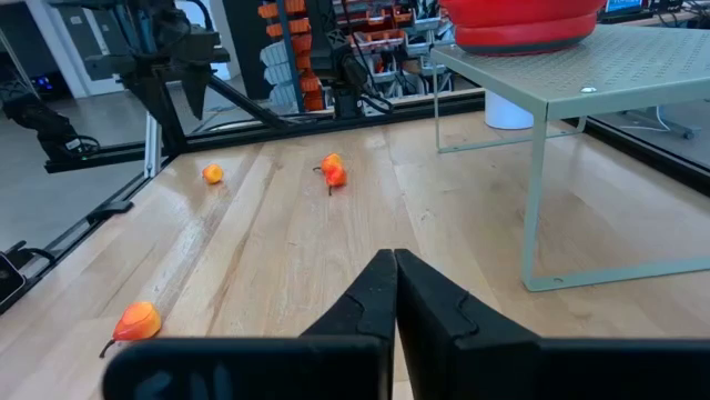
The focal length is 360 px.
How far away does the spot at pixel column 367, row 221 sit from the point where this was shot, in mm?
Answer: About 418 mm.
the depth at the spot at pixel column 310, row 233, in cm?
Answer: 41.1 cm.
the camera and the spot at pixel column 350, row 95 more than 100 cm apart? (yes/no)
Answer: No
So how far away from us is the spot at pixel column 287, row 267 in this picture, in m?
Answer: It's 0.363 m away.
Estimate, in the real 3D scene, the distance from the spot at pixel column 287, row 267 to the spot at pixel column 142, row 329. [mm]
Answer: They're about 135 mm apart.
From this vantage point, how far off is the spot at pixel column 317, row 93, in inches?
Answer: Approximately 112.2 in.
